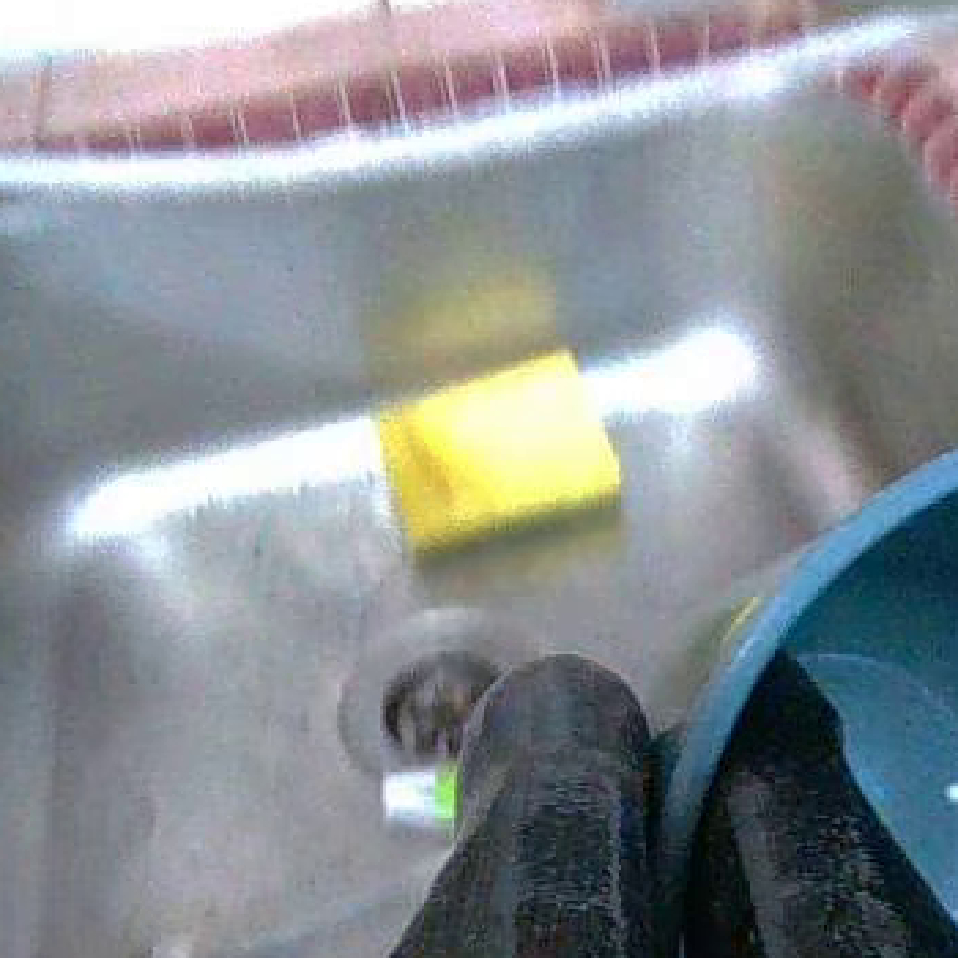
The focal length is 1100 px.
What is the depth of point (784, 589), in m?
0.075
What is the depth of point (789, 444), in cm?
47.7
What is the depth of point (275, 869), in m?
0.402
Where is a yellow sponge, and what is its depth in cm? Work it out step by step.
Location: (505, 450)
Opposite edges: (396, 489), (598, 422)
Apparent size = √((598 − 396)² + (489 − 422)²) = 213 px
True size ≈ 9.1 cm
Distance from the camera = focal length × true size ÷ apparent size = 1100 × 9.1 ÷ 213 = 47.0 cm
